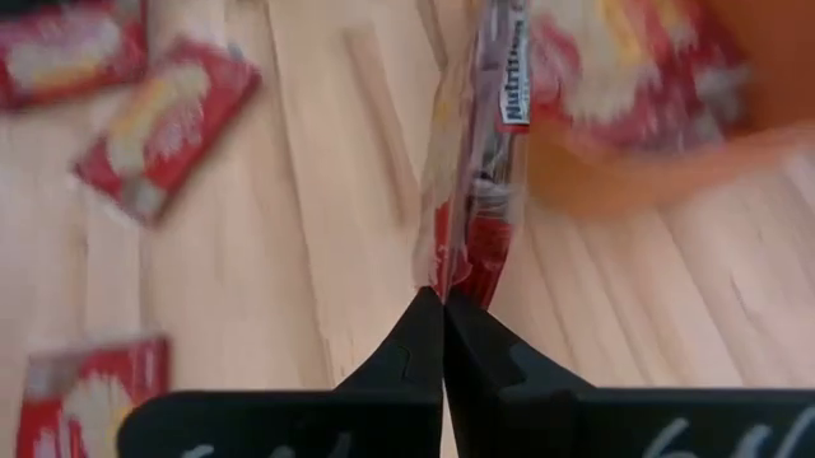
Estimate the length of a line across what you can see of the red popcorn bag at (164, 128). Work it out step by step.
Physical span ≈ 15.7 cm
Edge pixels: (111, 198), (223, 51)
Span in pixels = √((223 - 111)² + (198 - 51)²) = 185 px
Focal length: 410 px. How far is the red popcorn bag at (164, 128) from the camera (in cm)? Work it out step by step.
Distance from the camera = focal length × physical span / span in pixels = 410 × 15.7 / 185 = 34.8 cm
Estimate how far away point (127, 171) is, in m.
0.34
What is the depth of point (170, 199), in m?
0.34
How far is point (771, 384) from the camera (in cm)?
25.0
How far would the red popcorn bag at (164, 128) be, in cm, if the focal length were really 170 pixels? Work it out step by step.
Distance from the camera = focal length × physical span / span in pixels = 170 × 15.7 / 185 = 14.4 cm
